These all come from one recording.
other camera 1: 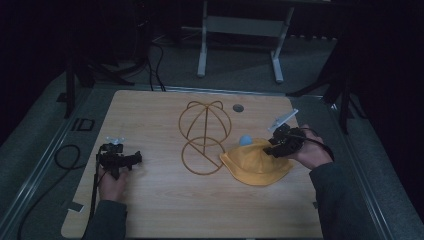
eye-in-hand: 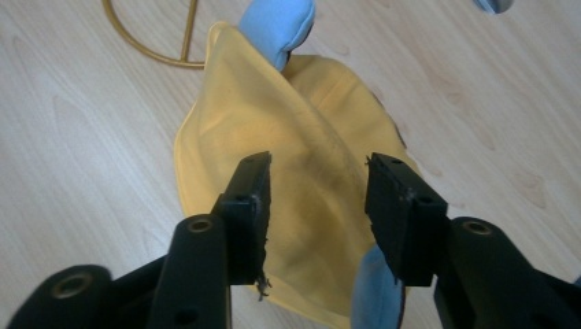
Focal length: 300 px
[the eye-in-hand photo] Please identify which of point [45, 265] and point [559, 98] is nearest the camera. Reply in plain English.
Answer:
The nearer one is point [45, 265].
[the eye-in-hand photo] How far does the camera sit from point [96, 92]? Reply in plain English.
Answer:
It's about 238 mm away.
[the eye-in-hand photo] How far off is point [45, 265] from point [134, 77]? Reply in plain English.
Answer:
That's roughly 156 mm.
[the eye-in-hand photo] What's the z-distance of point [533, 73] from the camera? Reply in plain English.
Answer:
284 mm, roughly.
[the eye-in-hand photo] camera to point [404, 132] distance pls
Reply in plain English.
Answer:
It's 262 mm away.
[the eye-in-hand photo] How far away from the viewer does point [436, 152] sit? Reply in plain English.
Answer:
Depth: 262 mm.
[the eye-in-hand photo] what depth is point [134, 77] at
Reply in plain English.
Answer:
The depth is 243 mm.
